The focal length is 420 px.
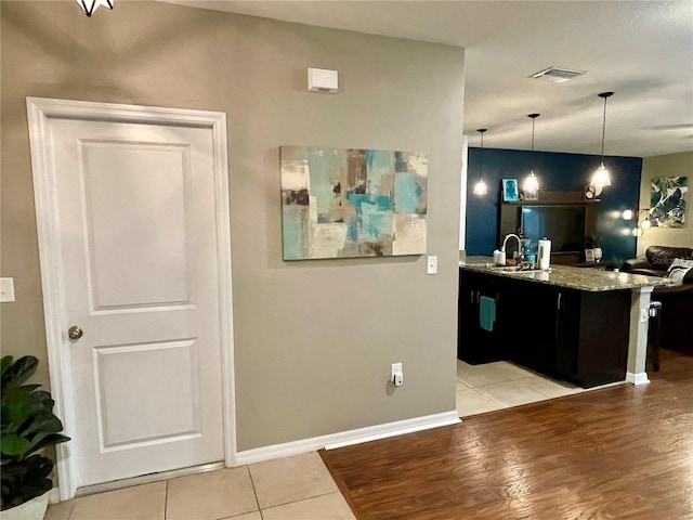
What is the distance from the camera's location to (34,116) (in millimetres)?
2002

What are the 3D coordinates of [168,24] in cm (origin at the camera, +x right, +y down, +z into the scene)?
(-92, -122, 218)

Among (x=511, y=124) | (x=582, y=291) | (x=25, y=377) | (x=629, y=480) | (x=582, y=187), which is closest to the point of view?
(x=25, y=377)

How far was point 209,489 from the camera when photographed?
2295mm

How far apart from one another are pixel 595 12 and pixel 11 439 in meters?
3.48

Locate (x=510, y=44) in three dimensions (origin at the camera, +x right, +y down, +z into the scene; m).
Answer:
(1.07, -1.40, 2.75)

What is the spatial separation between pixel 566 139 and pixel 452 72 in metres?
4.33

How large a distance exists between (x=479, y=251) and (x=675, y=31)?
14.8 feet

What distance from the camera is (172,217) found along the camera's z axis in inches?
90.9

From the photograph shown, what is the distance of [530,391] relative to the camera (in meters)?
3.56

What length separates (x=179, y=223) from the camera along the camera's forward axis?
2324 mm

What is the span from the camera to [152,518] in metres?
2.07

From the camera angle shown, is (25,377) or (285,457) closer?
(25,377)

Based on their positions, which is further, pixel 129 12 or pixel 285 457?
pixel 285 457

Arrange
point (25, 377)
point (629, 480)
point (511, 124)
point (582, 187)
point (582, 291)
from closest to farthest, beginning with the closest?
point (25, 377)
point (629, 480)
point (582, 291)
point (511, 124)
point (582, 187)

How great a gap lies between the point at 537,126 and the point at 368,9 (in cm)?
379

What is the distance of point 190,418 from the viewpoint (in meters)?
2.45

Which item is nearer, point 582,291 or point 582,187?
point 582,291

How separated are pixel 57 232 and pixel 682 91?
16.6ft

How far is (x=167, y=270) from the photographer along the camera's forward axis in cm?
233

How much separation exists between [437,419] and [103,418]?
2.11 m

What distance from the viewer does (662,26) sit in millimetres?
2508

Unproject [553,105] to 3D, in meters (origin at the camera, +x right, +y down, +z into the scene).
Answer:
(2.14, -1.59, 4.34)
